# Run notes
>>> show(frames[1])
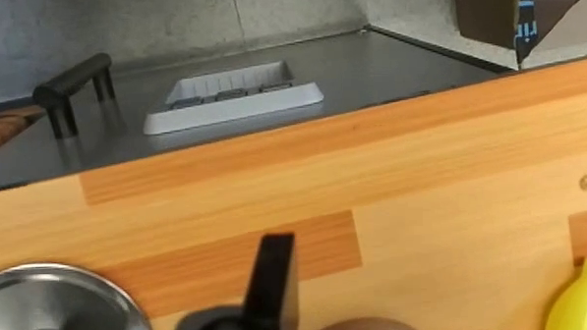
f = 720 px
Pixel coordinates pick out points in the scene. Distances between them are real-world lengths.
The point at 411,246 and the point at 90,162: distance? 162mm
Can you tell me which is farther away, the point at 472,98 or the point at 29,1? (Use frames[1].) The point at 29,1
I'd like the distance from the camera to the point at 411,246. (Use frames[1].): 355mm
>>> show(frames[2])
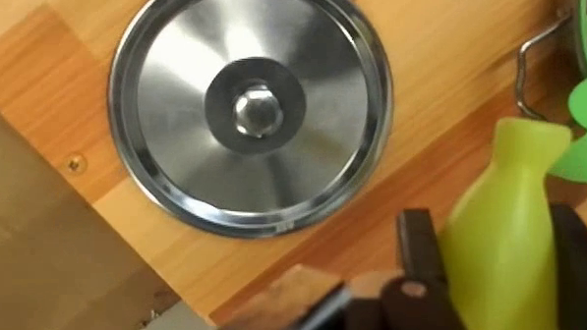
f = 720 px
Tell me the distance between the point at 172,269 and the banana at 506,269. 156mm
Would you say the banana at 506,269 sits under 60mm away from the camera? Nope
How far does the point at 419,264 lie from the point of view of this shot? 141mm
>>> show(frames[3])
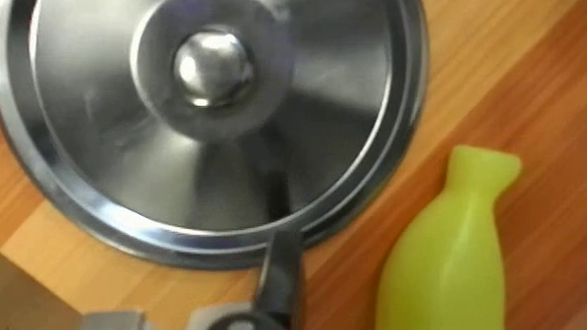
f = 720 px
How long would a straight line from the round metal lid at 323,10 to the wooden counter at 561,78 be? 61mm
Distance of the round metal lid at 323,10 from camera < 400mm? Yep
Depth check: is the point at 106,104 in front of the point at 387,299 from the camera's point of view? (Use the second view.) Nope
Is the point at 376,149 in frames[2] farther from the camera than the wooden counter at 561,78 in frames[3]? Yep
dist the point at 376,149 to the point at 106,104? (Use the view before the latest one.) 95mm
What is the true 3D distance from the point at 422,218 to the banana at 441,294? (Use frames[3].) 20mm
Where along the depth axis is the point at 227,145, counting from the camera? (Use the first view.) 338mm
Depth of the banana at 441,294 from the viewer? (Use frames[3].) 164mm
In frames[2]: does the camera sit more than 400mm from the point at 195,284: Nope
